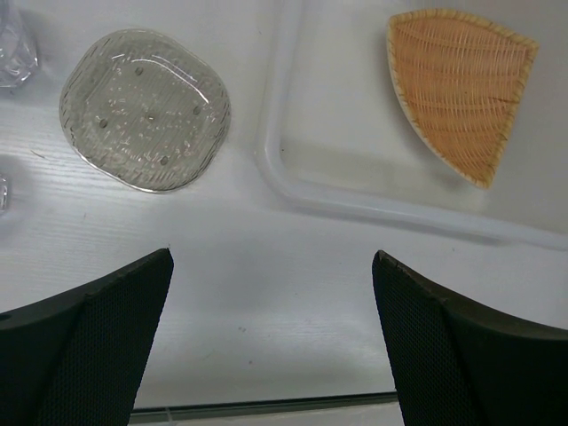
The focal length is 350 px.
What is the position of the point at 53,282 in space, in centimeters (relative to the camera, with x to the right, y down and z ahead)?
(-21.8, 6.3, 32.6)

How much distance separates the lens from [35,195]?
1.043ft

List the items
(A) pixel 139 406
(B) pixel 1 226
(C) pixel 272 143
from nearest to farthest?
(C) pixel 272 143 < (B) pixel 1 226 < (A) pixel 139 406

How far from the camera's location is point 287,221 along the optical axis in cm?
39.8

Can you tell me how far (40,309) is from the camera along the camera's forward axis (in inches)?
3.31

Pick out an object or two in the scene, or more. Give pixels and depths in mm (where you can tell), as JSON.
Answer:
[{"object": "clear plastic cup", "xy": [11, 49]}, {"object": "bin", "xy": [281, 168], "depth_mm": 266}]

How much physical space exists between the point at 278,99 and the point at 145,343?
0.197 m

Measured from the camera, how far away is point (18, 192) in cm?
31.4

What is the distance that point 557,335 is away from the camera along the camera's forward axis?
0.065 metres

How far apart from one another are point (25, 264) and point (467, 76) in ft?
1.789

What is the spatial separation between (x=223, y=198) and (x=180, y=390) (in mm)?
210

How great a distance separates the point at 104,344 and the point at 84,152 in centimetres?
28.9

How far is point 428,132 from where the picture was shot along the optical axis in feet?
1.371

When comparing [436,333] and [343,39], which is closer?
[436,333]

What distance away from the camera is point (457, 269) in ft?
1.591

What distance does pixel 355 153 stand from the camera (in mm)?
422

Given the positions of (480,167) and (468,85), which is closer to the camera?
(480,167)

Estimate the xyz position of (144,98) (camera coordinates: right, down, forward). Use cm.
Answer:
(-13.8, -11.7, 34.2)
